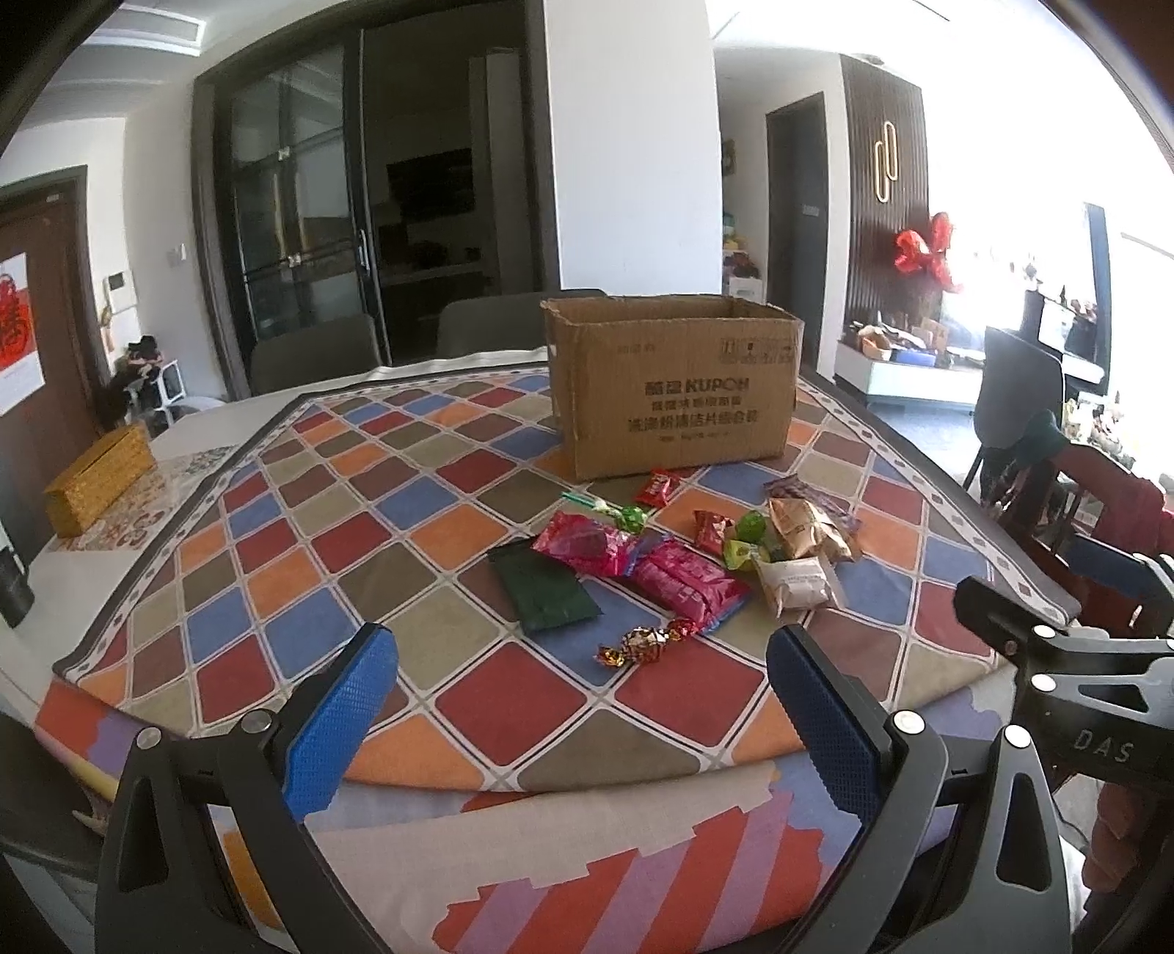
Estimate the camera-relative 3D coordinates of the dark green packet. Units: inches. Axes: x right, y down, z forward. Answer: (-1.0, 2.4, 11.9)
